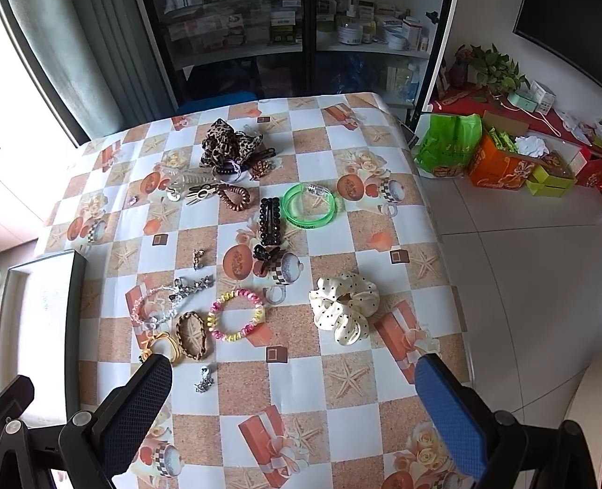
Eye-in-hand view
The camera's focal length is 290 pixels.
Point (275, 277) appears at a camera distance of 14.7 inches.
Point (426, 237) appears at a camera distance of 15.3 inches.
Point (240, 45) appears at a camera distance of 30.8 inches.
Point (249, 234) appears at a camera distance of 16.0 inches.
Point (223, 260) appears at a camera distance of 15.2 inches.
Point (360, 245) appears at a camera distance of 15.4 inches.
